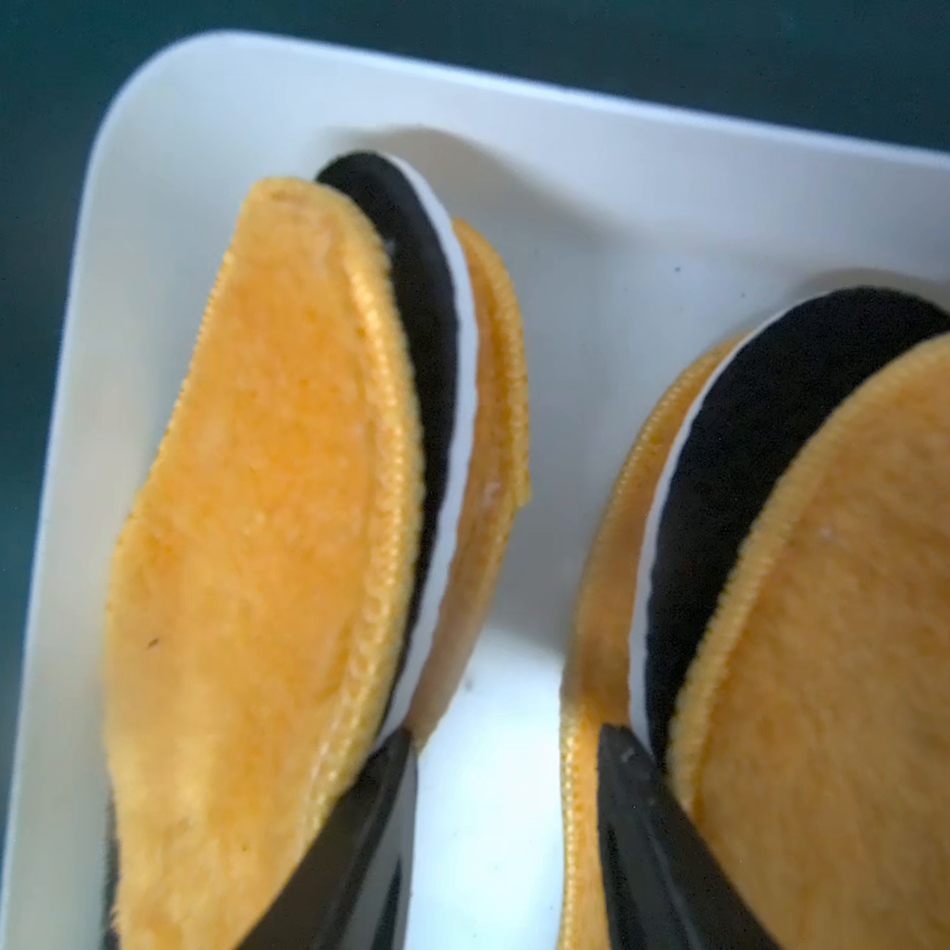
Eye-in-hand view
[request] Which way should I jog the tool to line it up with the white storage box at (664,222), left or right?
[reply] right
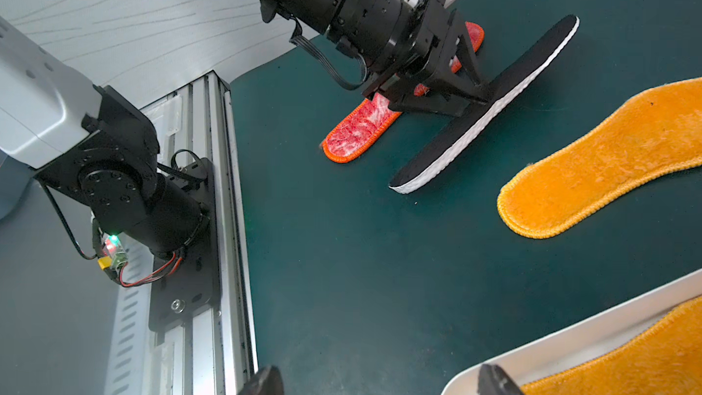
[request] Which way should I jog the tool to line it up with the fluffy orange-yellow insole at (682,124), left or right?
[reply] right
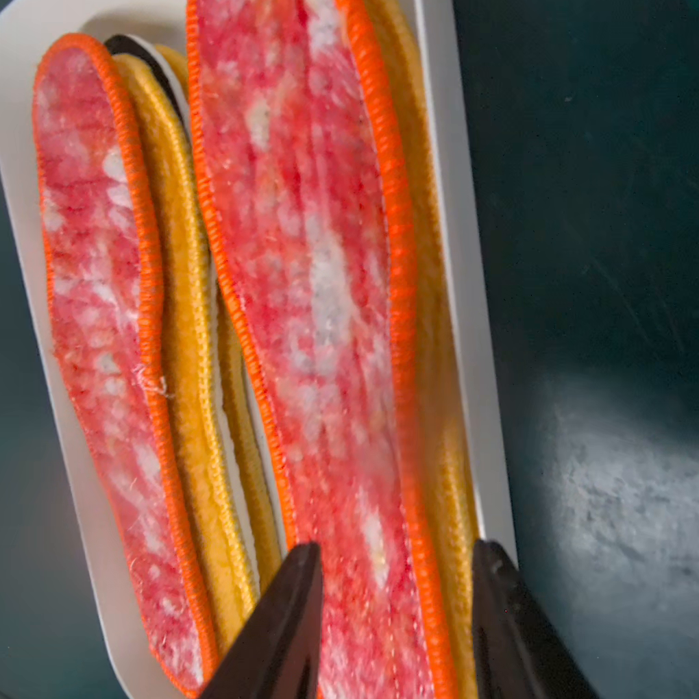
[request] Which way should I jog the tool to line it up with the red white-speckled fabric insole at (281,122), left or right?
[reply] left
